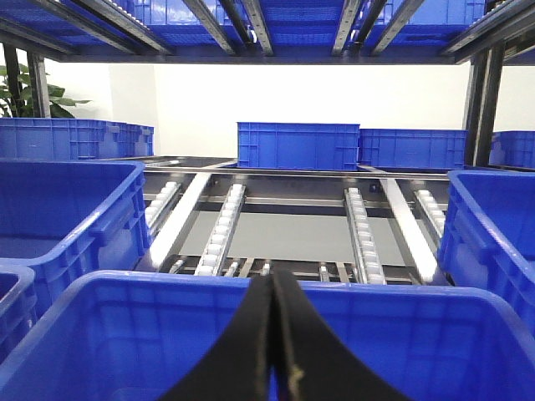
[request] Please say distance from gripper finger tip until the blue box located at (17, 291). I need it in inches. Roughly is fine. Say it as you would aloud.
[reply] Sixteen inches.
